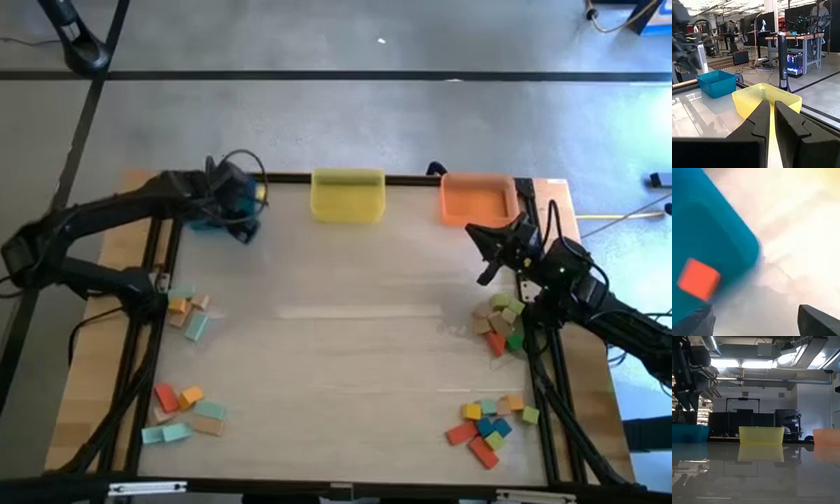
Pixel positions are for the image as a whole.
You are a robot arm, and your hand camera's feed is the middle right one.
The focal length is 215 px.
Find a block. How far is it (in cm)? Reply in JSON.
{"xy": [698, 279], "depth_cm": 21.0}
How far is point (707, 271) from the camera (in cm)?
21.0
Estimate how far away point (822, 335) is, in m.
0.079
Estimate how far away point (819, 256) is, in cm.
22.2
